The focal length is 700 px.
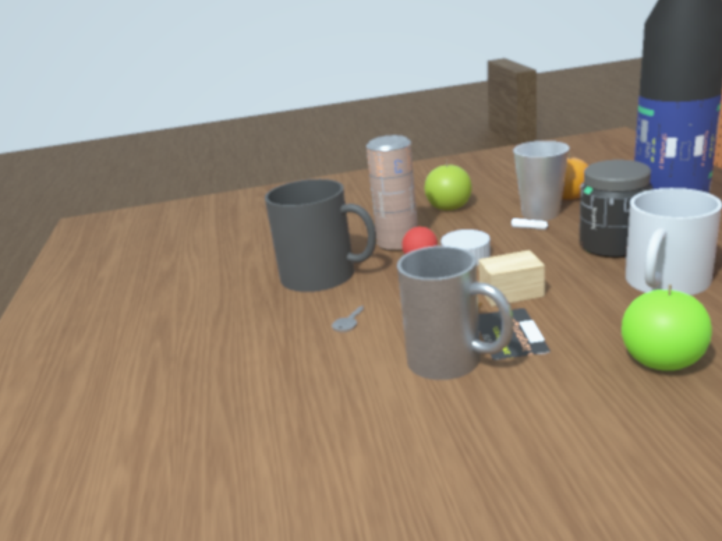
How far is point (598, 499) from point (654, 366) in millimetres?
156

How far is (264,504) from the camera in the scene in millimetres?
495

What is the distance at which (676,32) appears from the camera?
0.737 m

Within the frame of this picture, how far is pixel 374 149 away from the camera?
2.685 ft

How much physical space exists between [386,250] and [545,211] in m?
0.214

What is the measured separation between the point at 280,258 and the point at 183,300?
12.7cm

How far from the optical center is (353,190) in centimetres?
110.3

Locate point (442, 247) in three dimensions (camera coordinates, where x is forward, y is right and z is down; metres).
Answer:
(0.623, 0.073, -0.021)

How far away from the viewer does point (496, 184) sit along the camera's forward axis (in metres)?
1.051

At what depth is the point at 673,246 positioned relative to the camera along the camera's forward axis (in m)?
0.671

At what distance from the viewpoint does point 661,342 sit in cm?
55.1

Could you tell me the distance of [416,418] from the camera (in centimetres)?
56.3

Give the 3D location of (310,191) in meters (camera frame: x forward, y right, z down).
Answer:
(0.835, -0.060, -0.094)

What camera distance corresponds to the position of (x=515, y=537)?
0.440m

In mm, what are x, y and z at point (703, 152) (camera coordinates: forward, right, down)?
(787, 388, -133)
